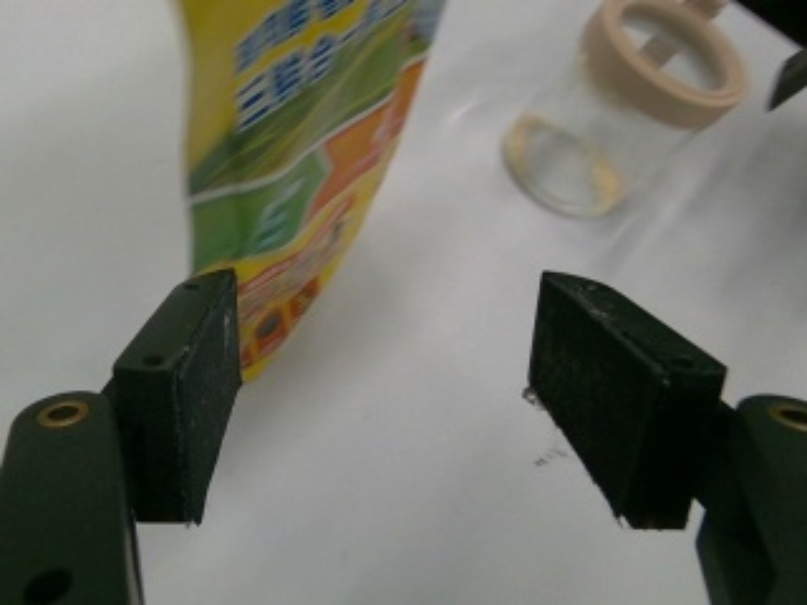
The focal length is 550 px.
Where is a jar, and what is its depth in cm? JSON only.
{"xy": [654, 81], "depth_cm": 24.3}
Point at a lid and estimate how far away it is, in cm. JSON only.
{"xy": [677, 39], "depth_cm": 28.5}
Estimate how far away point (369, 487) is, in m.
0.226
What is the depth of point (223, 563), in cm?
19.9
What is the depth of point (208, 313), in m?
0.087
